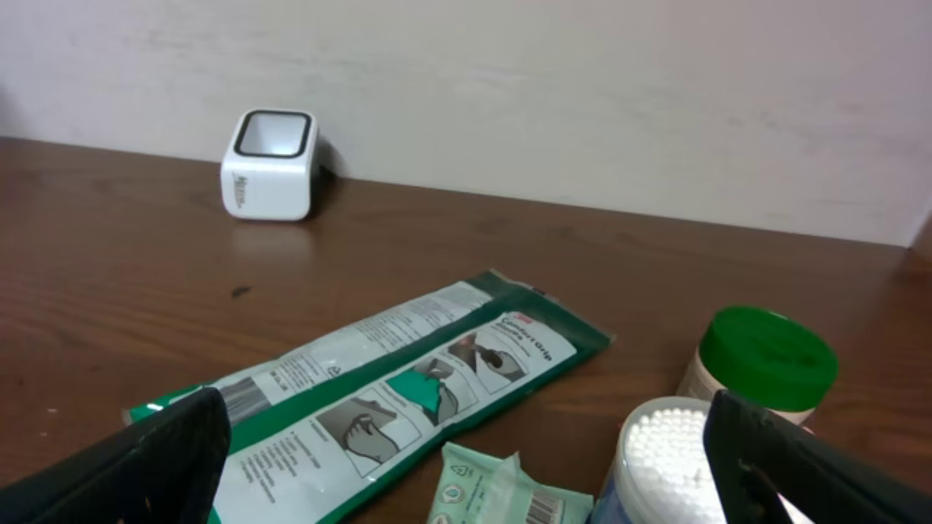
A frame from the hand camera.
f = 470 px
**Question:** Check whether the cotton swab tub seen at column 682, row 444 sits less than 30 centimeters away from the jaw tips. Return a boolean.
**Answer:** true

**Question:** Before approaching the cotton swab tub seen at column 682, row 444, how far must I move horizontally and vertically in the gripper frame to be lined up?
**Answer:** 9.7 centimeters right / 8.9 centimeters down

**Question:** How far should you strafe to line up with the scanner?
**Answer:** 19.4 centimeters left

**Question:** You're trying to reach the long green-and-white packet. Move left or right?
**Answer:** left

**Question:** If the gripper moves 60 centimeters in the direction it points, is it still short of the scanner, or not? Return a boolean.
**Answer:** false

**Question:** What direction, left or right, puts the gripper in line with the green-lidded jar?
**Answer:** right

